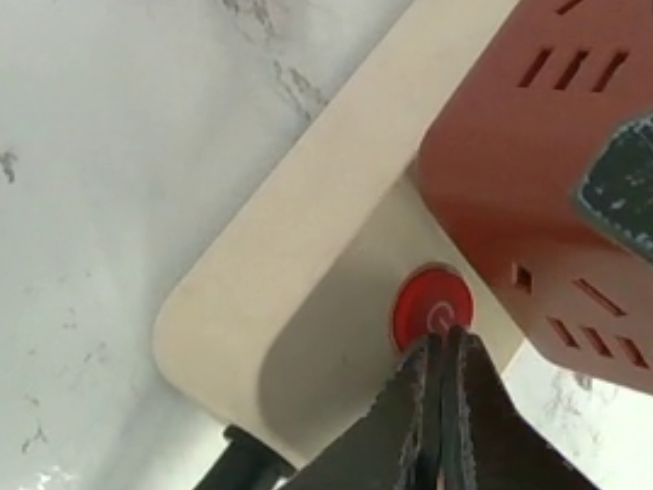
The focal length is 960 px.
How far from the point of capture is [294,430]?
14.0cm

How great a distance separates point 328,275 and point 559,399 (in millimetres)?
103

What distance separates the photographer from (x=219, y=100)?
0.525ft

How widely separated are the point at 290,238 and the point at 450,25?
4.7 cm

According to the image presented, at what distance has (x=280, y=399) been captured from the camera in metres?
0.14

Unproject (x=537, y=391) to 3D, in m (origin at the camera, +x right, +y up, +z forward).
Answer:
(0.049, -0.034, 0.215)

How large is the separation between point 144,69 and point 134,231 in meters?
0.03

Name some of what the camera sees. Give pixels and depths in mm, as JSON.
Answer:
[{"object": "red button", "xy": [430, 306], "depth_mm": 147}, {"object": "cream power strip", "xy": [287, 270], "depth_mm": 142}, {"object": "dark red cube plug", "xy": [549, 161], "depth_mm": 119}]

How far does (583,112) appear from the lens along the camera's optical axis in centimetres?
11.9

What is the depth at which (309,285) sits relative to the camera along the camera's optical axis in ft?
0.45

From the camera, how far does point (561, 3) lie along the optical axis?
133 mm

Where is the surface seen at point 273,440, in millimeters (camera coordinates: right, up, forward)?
(-7, -28, 138)

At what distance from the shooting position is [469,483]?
0.09 m

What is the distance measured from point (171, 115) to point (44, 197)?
2.3 centimetres

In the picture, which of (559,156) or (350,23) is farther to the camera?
(350,23)

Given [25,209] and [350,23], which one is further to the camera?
[350,23]

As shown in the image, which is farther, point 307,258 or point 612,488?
point 612,488

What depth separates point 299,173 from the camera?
0.514 feet
